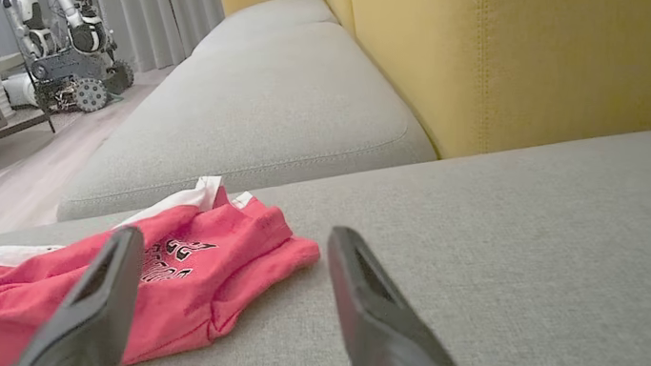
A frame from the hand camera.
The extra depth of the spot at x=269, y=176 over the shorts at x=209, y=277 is 364 mm.
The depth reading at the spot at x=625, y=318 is 253 mm.
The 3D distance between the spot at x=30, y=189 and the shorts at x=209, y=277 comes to 1747 mm.
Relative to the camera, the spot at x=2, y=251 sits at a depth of 292 mm.
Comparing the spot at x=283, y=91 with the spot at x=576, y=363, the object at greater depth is the spot at x=283, y=91.
